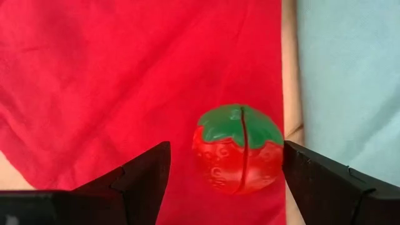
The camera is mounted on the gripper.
Prompt: Hey, is the red toy strawberry near (x=239, y=150) within 2 inches of your fingertips right now? (Y/N)
Response: Y

